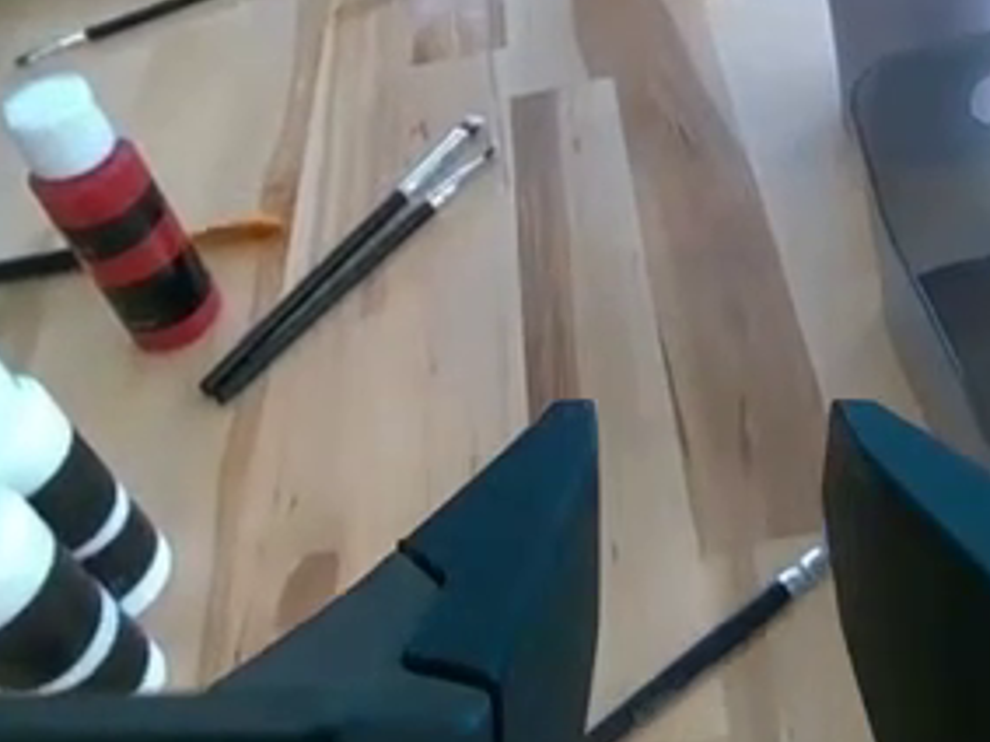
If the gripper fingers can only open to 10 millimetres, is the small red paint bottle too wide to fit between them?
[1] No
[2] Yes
[2] Yes
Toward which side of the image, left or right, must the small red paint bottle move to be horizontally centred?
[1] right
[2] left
[1] right
